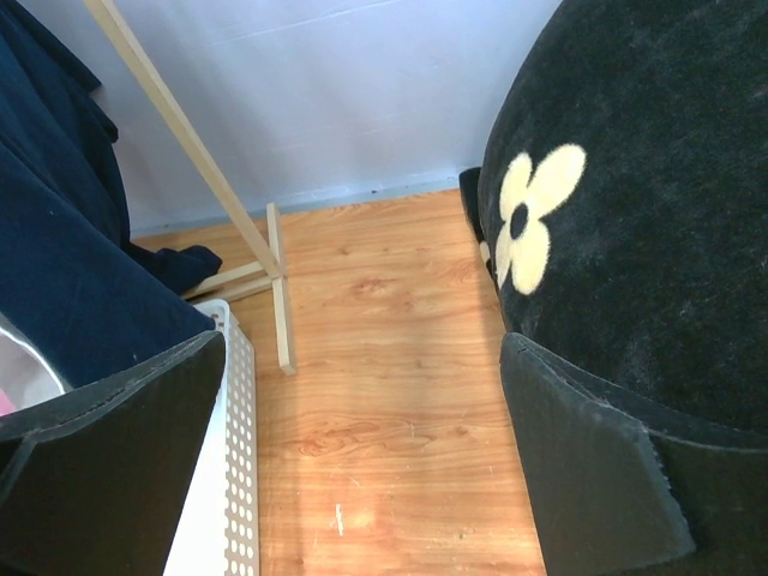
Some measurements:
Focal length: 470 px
How far does the white basket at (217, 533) sit to either side of the jaws? [mm] left: 116
please estimate depth for the white basket
[mm] 349
